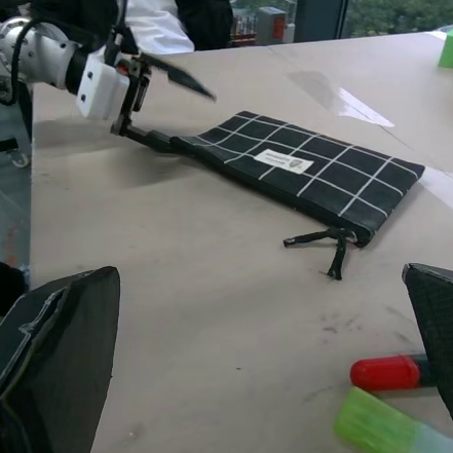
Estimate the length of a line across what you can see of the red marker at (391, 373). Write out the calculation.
Real size ≈ 1.7 cm
Edge pixels: (390, 356), (393, 390)
Apparent size = √((393 - 390)² + (390 - 356)²) = 34 px
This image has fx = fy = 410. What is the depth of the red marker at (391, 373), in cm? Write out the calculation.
Distance from the camera = focal length × real size / apparent size = 410 × 1.7 / 34 = 20.5 cm
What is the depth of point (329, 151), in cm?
40.0
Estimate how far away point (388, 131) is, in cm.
45.8
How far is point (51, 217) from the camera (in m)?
0.329
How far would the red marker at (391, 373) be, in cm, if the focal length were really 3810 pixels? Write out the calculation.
Distance from the camera = focal length × real size / apparent size = 3810 × 1.7 / 34 = 190.5 cm
